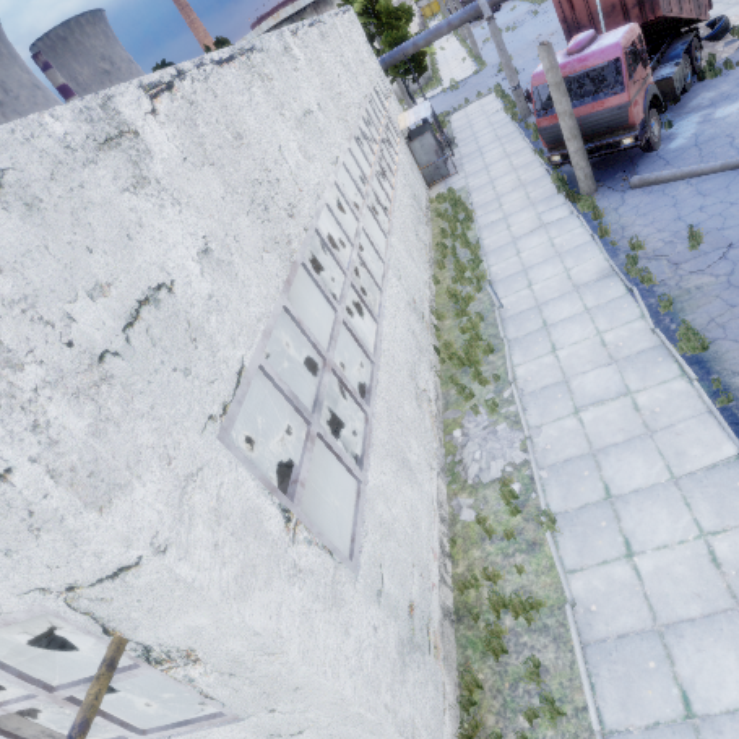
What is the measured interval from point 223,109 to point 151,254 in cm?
359

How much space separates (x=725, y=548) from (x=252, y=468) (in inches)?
244

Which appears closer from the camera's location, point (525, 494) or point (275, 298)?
point (275, 298)

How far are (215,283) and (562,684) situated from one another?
21.3 feet

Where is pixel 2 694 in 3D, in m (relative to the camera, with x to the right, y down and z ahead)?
(-3.83, 3.40, 6.13)

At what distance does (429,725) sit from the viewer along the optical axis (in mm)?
6319

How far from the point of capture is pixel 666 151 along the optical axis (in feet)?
49.0

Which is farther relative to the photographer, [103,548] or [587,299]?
[587,299]

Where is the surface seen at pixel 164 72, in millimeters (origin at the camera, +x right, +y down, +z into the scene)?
(-2453, -3630, 6400)

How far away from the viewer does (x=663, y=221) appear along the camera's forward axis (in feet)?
40.9

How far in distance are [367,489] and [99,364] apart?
13.1ft

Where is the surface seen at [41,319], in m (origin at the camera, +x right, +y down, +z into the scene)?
(-2.21, -0.36, 3.78)

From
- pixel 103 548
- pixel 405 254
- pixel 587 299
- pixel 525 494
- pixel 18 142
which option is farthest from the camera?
pixel 405 254

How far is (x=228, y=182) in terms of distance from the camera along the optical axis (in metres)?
6.79

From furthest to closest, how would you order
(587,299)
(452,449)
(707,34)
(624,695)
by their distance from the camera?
1. (707,34)
2. (587,299)
3. (452,449)
4. (624,695)

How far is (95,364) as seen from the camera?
158 inches

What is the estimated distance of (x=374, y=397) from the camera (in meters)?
8.60

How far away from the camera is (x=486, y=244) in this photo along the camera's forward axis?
1663 centimetres

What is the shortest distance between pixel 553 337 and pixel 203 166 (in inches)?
325

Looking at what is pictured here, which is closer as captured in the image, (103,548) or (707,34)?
(103,548)

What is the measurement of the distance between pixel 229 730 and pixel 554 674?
3969 mm

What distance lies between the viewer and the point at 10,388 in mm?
3427

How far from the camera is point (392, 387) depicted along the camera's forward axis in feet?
30.9
